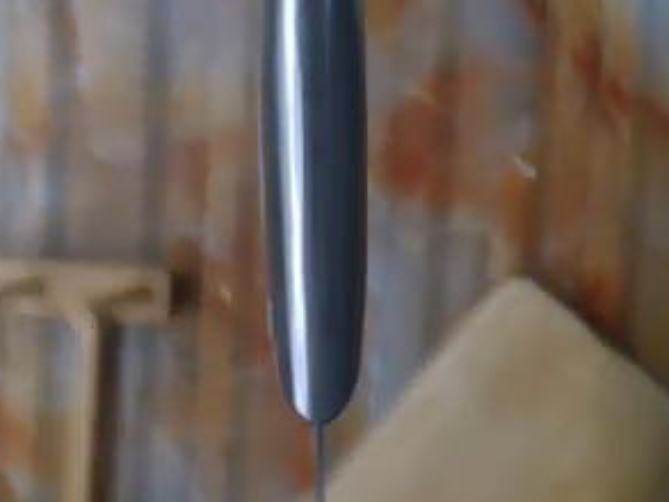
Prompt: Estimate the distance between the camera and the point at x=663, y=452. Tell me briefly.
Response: It's 0.411 meters away.

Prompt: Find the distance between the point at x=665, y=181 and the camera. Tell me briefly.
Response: Its depth is about 0.425 meters.

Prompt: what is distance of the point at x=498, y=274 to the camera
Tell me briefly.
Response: Roughly 0.427 meters from the viewpoint.

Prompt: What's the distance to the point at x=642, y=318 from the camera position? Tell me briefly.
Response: Estimated at 0.428 meters.

